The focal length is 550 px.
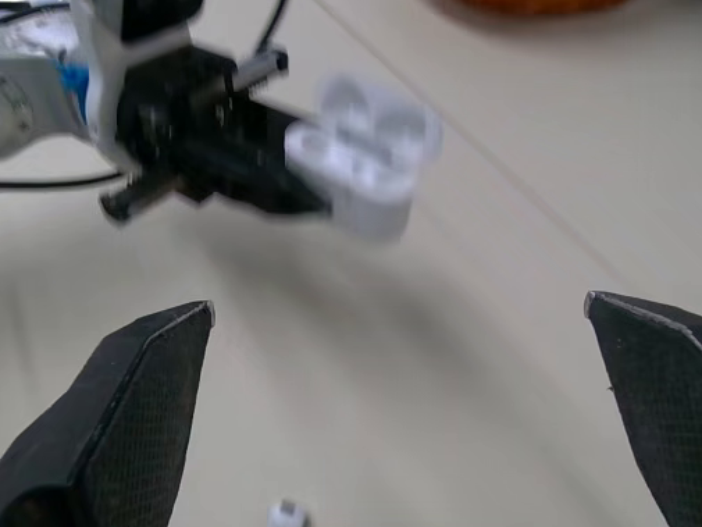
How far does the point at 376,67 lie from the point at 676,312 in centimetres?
45.1

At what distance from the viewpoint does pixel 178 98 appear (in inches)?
9.19

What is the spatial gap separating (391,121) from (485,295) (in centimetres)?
15.0

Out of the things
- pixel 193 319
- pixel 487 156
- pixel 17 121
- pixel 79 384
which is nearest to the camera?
pixel 79 384

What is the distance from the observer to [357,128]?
0.211 m

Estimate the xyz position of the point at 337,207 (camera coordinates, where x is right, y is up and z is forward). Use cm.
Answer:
(-0.5, 2.2, 21.5)

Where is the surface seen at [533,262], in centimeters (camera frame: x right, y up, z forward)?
(11.3, 0.1, 33.5)

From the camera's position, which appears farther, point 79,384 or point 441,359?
point 441,359

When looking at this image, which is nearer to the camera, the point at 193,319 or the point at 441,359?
the point at 193,319

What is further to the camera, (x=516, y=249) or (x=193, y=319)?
(x=516, y=249)

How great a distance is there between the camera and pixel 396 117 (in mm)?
206

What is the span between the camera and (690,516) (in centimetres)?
7.2

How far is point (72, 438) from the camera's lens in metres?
0.061

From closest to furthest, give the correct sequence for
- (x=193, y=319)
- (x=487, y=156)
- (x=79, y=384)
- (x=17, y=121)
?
(x=79, y=384) < (x=193, y=319) < (x=17, y=121) < (x=487, y=156)

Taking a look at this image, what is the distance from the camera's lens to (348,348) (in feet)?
1.001

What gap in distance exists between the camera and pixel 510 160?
1.306 ft

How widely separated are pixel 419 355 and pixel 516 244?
0.104 metres

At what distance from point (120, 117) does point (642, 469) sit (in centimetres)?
24.1

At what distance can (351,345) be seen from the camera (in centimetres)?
30.6

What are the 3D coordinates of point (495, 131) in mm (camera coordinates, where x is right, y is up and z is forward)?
(113, 103, 421)

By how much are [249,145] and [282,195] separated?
0.030 meters

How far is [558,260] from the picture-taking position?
335mm
